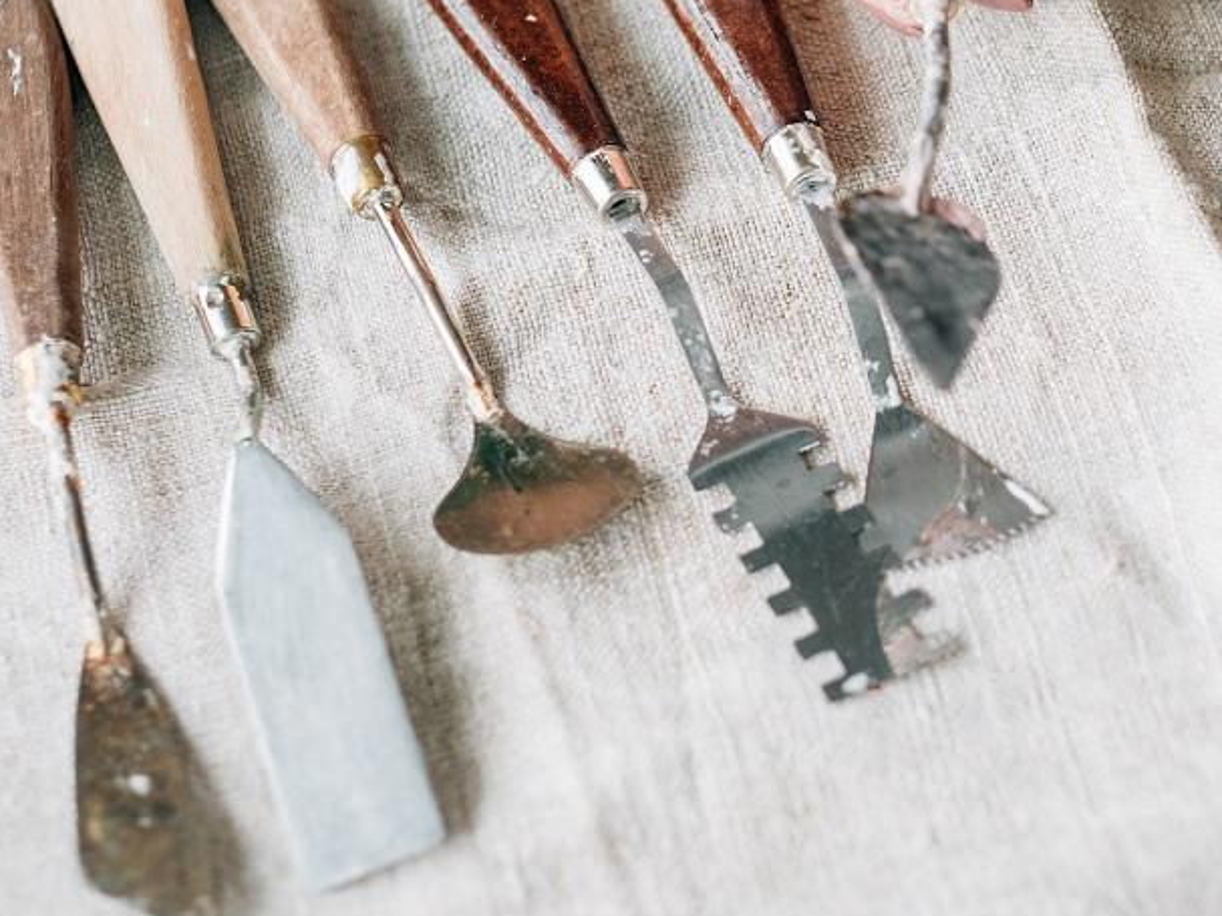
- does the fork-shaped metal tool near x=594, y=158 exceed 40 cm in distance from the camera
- Yes.
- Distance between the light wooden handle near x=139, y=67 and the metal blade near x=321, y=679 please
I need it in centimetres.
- 13.9 cm.
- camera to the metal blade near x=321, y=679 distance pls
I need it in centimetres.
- 50.1 cm.
